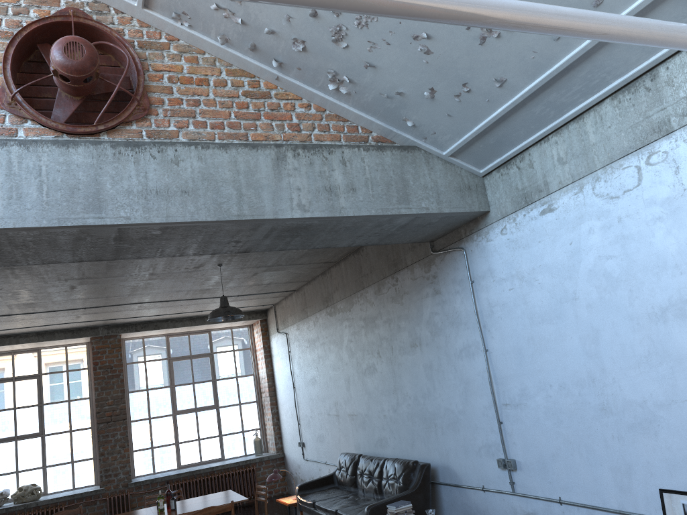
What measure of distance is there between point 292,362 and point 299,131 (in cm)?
721

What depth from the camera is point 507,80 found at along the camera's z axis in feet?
14.8

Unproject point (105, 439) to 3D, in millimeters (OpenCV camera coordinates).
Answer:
(-4583, 3510, 11465)

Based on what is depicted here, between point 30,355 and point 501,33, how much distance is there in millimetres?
11425

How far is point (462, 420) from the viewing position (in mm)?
6369

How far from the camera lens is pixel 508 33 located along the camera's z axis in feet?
13.4

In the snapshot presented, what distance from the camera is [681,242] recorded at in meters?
3.90

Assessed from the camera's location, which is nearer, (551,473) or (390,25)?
(390,25)

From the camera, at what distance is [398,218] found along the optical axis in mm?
5477

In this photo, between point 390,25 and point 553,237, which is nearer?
point 390,25

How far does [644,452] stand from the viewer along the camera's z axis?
14.0 feet

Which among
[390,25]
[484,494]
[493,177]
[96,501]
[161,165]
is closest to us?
[390,25]

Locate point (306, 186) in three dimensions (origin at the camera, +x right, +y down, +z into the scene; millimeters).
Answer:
(-310, -606, 5048)

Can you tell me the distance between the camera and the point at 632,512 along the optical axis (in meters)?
4.39

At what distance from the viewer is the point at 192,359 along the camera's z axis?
13177mm

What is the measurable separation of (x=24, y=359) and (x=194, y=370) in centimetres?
337

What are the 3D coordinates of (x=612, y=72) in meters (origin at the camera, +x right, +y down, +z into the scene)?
(1.88, -1.30, 4.16)

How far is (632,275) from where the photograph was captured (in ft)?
14.0

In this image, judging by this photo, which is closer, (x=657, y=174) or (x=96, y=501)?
(x=657, y=174)

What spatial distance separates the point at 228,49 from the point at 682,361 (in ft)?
13.7

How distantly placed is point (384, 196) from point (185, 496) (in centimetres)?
879

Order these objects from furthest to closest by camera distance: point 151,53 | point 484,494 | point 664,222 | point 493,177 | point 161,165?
point 484,494
point 493,177
point 151,53
point 161,165
point 664,222

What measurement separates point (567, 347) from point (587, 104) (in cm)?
194
